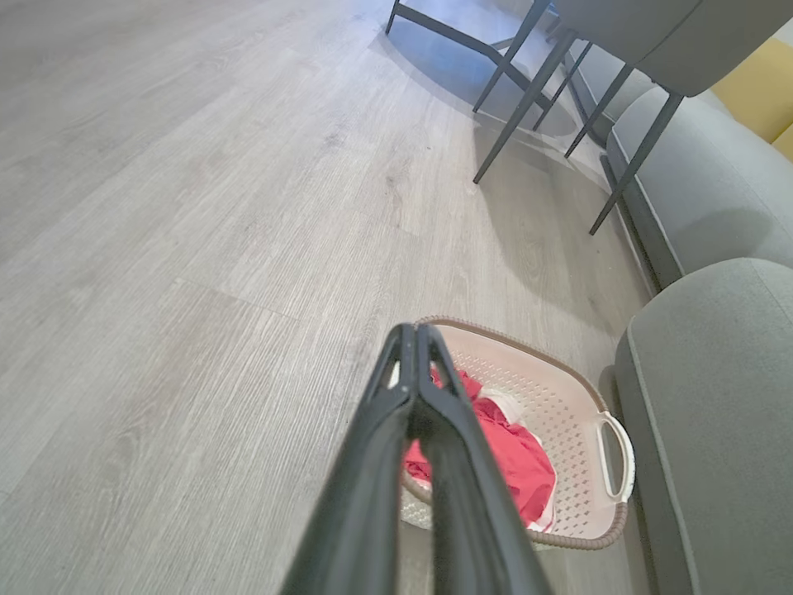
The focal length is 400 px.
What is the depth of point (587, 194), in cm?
134.9
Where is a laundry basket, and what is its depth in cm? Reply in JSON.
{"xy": [568, 418], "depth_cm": 55.3}
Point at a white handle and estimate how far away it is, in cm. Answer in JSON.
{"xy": [619, 494], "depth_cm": 44.3}
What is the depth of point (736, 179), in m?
0.984
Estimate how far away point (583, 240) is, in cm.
112.9
